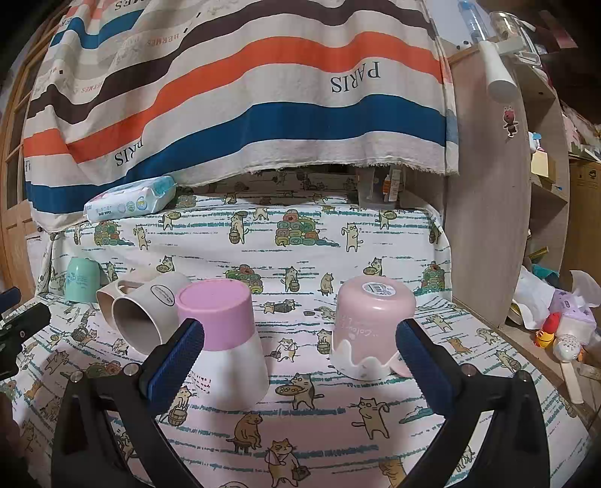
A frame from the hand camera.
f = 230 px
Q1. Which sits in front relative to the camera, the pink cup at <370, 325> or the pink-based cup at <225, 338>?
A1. The pink-based cup

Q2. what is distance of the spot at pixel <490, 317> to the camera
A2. 28.2 centimetres

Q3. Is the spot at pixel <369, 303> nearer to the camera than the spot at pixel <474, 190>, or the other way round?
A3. The spot at pixel <369, 303>

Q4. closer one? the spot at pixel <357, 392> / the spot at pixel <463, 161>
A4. The spot at pixel <357, 392>

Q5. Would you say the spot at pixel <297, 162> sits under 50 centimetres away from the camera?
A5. Yep

